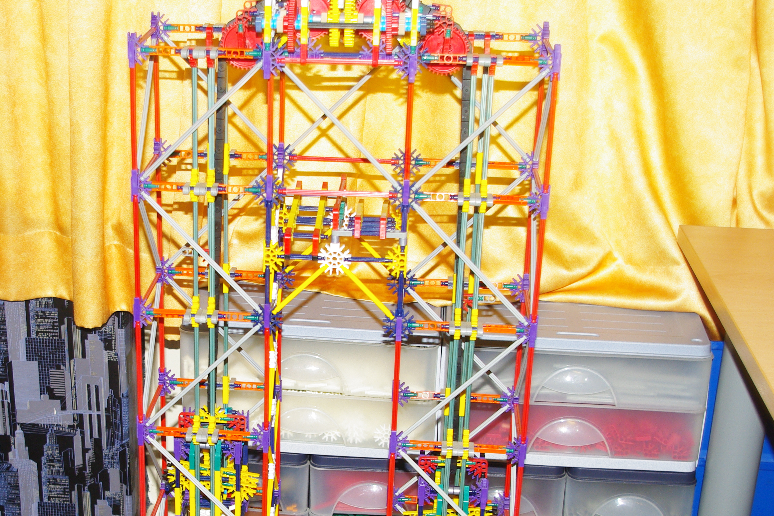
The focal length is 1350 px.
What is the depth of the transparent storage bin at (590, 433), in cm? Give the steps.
Endpoints: (490, 426), (700, 438)
Physical span ≈ 33.3 cm
Span in pixels = sqrt((700 - 490)^2 + (438 - 426)^2) = 210 px
Depth = focal length * physical span / span in pixels = 1350 * 33.3 / 210 = 214.1 cm
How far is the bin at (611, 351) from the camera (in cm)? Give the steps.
Endpoints: (535, 351), (709, 365)
Physical span ≈ 27.2 cm
Span in pixels = sqrt((709 - 535)^2 + (365 - 351)^2) = 175 px
Depth = focal length * physical span / span in pixels = 1350 * 27.2 / 175 = 209.8 cm
